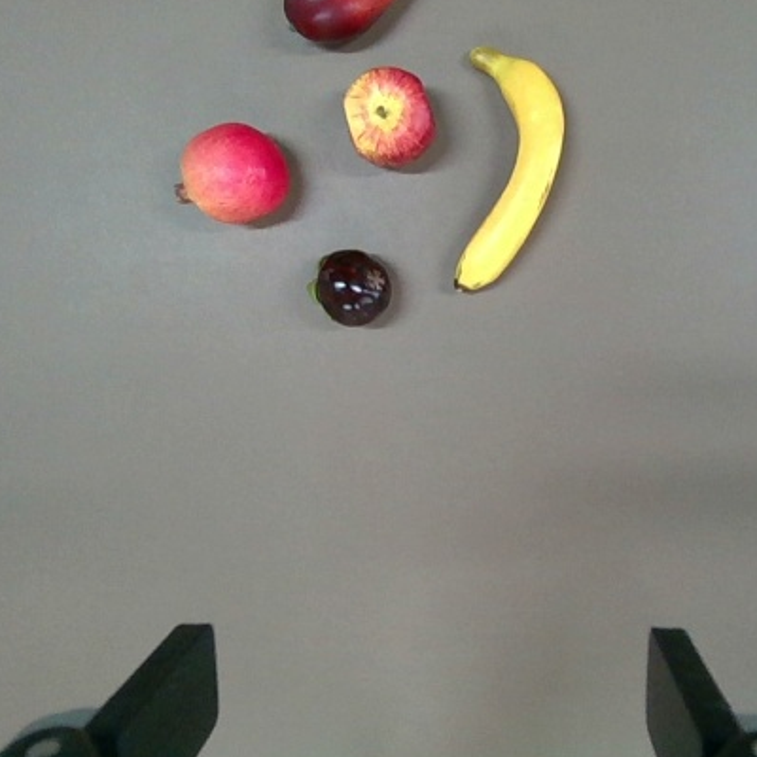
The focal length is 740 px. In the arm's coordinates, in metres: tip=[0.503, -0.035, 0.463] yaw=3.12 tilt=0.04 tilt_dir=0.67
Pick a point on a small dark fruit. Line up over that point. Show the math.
Small dark fruit: at (351, 286)
Spot straight below the gripper: (481, 400)
Gap right in the picture ≈ -0.098 m
Gap up in the picture ≈ 0.098 m
Picture right, in the arm's axes = (cos(yaw), sin(yaw)) = (cos(3.12), sin(3.12)) = (-1.000, 0.022)
Picture up, in the arm's axes = (-sin(yaw), cos(yaw)) = (-0.022, -1.000)
Move = gap right × picture right + gap up × picture up = -0.098 × (-1.000, 0.022) + 0.098 × (-0.022, -1.000) = (0.096, -0.100) m
New position = tip + move = (0.503, -0.035) + (0.096, -0.100) = (0.599, -0.135) m
Length of the move = √(0.096² + (-0.100)²) = 0.139 m
Lined up already (within 0.02 m)? 0.139 ≥ 0.02, so no
